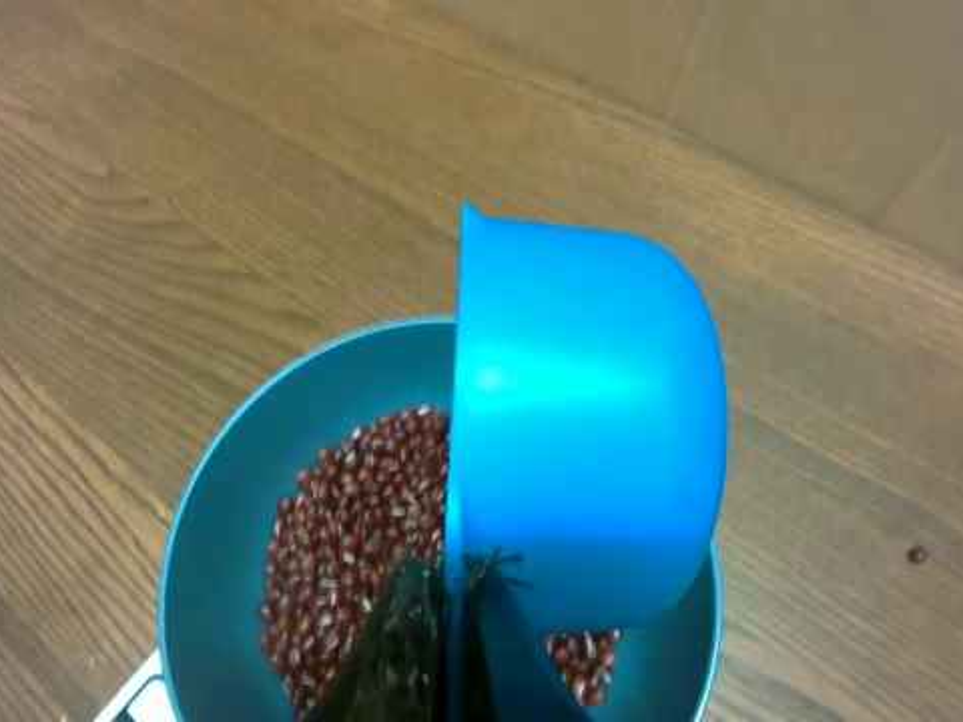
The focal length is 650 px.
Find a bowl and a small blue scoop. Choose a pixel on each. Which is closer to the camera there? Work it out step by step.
Bowl: pixel (378, 372), depth ≈ 24.5 cm
Small blue scoop: pixel (586, 390), depth ≈ 9.7 cm
Compare the depths: 9.7 < 24.5
Answer: small blue scoop
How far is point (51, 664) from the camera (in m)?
0.272
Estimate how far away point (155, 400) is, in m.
0.331
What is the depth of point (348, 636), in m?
0.228
